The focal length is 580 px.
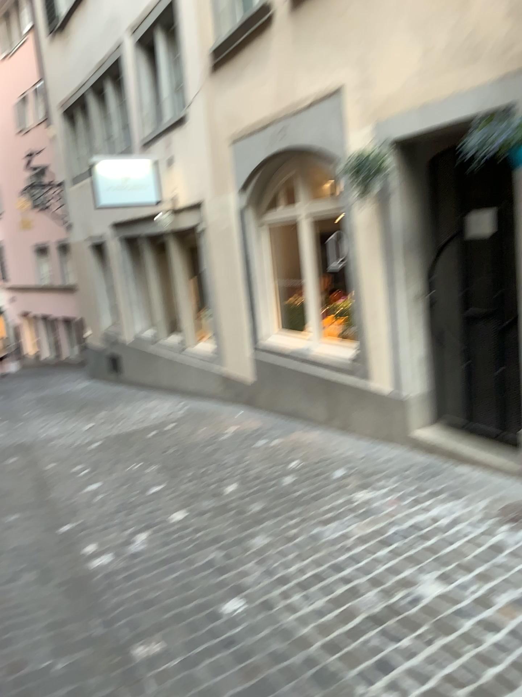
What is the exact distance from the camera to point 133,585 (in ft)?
9.64

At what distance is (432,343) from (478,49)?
1.89m

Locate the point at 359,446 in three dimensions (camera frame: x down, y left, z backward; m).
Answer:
(0.77, -0.75, -4.47)

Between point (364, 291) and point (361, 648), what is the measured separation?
275 centimetres

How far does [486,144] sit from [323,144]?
1.54 meters

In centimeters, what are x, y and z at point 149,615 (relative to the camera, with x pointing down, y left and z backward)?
(123, 52, -264)

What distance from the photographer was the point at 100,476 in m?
4.75

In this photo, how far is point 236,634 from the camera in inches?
94.4

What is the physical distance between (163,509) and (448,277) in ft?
8.17

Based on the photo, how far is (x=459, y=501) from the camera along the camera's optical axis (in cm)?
319

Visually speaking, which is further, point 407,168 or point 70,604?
point 407,168

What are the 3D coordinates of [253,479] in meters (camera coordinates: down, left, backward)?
(0.95, 0.07, -4.13)

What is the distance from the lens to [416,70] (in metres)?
3.53

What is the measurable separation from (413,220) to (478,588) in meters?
2.44

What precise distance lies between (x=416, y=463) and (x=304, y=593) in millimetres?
1531

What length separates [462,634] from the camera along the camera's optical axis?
2158mm

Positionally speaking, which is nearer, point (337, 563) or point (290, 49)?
point (337, 563)

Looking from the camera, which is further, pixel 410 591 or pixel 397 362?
pixel 397 362

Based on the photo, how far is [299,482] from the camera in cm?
391

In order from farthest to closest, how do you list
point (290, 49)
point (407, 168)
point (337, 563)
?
point (290, 49) → point (407, 168) → point (337, 563)

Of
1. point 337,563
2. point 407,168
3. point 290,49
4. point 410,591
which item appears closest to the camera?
point 410,591

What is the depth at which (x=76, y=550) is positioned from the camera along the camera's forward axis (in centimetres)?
345

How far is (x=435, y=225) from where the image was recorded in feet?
12.8
